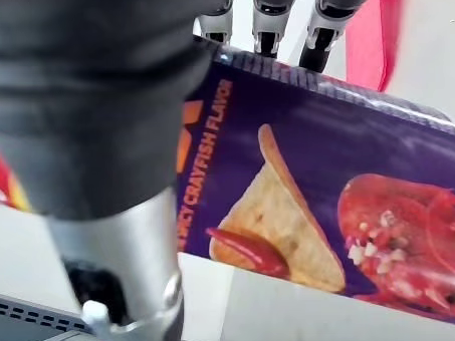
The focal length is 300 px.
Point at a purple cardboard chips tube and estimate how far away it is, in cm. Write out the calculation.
Pixel: (321, 184)
Edges: (344, 295), (400, 100)
Size in the image = √((400 - 344)² + (295 - 100)²) = 203 px
Real size ≈ 5.5 cm
Distance from the camera = focal length · real size / size in the image = 300 · 5.5 / 203 = 8.1 cm
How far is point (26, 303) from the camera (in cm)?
55.8
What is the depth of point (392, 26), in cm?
24.8
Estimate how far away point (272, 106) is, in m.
0.077
